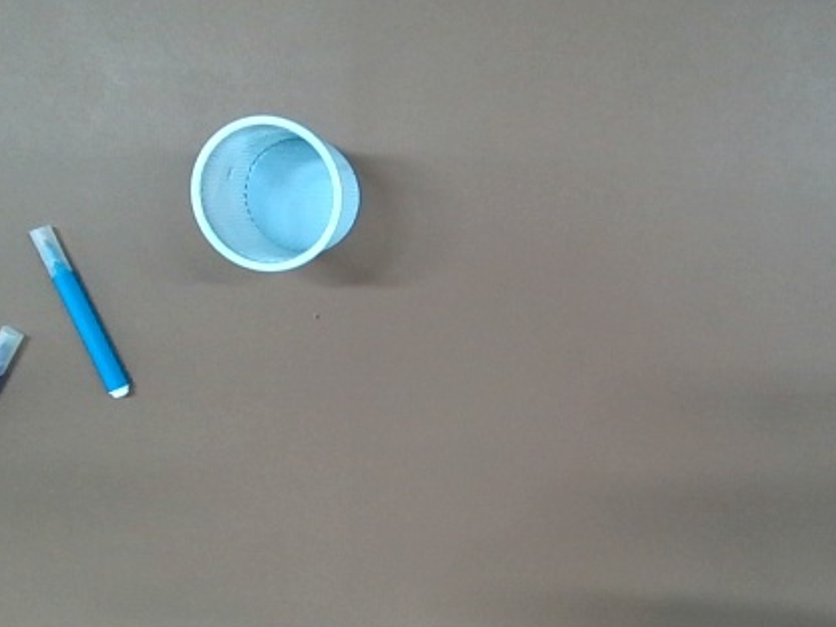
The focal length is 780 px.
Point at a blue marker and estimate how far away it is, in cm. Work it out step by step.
Position in the image: (63, 274)
Opposite edges: (38, 227), (122, 394)
Apparent size = √((122 - 38)² + (394 - 227)²) = 187 px
Real size ≈ 13.4 cm
Depth = focal length × real size / apparent size = 780 × 13.4 / 187 = 55.9 cm
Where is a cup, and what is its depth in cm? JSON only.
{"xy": [272, 189], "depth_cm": 55.0}
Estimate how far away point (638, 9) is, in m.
0.520
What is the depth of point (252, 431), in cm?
59.5
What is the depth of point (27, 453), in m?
0.603
